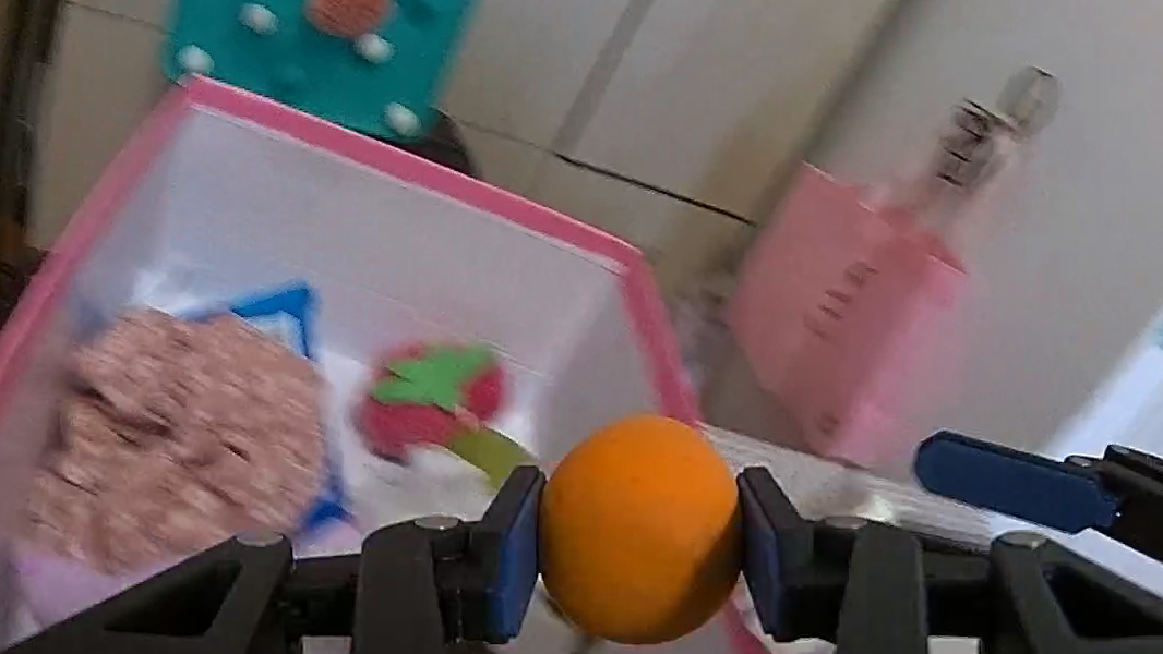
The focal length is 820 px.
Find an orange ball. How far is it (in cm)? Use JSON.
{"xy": [637, 520], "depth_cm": 12.9}
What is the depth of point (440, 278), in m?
0.341
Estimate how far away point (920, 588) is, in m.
0.085
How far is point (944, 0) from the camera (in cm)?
105.8
